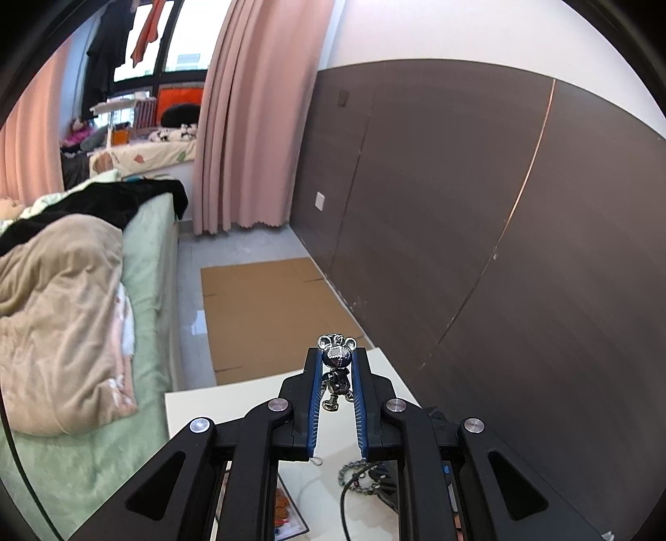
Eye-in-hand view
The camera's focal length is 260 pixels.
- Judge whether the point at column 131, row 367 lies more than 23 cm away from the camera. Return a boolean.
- True
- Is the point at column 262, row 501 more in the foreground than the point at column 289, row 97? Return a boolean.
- True
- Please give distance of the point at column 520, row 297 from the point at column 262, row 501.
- Roughly 69.7 cm.
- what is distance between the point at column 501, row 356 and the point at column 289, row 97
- Roughly 161.8 cm.
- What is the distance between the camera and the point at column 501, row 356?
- Roughly 59.2 cm.
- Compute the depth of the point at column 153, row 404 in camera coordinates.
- Roughly 32.6 cm.
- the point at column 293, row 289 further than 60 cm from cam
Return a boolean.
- True
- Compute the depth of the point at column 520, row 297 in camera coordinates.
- Roughly 53.4 cm.
